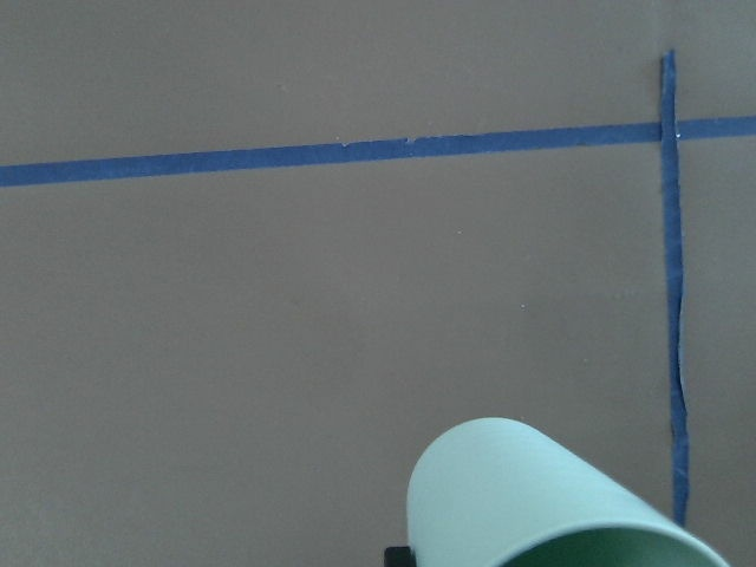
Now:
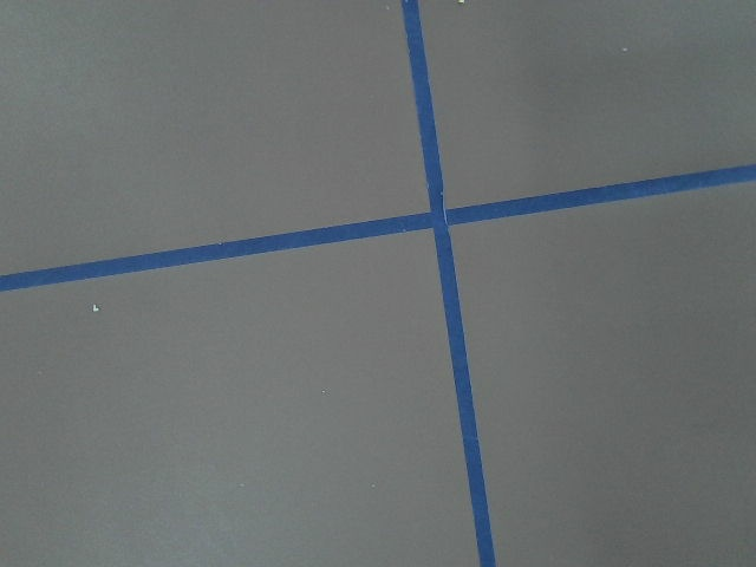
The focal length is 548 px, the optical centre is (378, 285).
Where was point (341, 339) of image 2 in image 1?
out of view
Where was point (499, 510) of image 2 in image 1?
out of view
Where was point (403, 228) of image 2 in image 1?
out of view
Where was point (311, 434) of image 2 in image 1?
out of view
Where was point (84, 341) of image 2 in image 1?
out of view
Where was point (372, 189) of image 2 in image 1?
out of view
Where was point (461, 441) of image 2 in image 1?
out of view
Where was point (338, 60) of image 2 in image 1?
out of view
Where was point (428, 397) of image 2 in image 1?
out of view
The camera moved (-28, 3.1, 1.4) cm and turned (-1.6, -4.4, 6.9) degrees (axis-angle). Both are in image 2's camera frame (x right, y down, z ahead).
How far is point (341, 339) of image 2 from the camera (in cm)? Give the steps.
Same point in image 1: out of view, so can't triangulate
Estimated depth ≈ 34.8 cm
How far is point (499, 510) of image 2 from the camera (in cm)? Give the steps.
Same point in image 1: out of view, so can't triangulate
Estimated depth ≈ 35.0 cm
